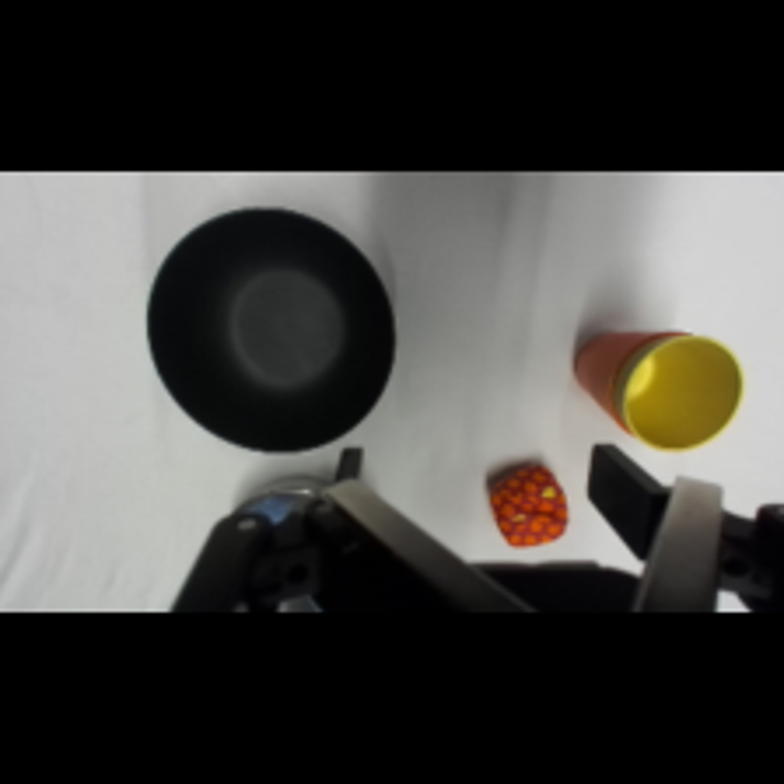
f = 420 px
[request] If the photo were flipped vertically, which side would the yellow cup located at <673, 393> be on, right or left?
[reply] right
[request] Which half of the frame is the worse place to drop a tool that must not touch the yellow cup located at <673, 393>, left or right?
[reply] right
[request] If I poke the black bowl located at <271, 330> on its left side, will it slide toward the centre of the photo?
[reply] yes
